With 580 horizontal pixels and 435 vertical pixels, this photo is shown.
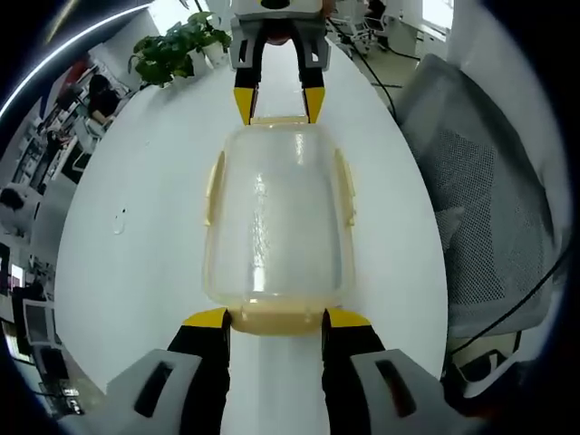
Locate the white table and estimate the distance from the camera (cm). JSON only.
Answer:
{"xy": [136, 227], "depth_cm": 30.3}

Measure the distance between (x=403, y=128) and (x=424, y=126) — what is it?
0.05m

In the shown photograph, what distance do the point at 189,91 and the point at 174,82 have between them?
0.19 meters

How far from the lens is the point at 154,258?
0.27m

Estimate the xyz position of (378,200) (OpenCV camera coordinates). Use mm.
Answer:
(127, -26, 242)

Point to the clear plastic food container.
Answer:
[276, 217]

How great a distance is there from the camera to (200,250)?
258 mm

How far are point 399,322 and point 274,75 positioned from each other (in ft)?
1.97

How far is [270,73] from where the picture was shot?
0.43m

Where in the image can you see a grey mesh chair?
(489, 208)

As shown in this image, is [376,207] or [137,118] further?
[137,118]

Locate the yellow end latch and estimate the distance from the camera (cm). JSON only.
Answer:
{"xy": [276, 320], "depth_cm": 10.7}

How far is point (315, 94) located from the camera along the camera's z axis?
0.537ft

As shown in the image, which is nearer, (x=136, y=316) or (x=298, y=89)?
(x=136, y=316)

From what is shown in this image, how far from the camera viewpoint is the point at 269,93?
382 millimetres

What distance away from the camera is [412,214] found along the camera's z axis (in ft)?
0.74

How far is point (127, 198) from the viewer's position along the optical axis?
344 millimetres

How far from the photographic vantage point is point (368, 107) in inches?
12.49

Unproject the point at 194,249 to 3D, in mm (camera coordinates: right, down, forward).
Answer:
(-135, 44, 260)

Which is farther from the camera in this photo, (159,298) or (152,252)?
(152,252)

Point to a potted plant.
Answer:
[172,50]

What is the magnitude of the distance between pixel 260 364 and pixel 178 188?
0.32 metres
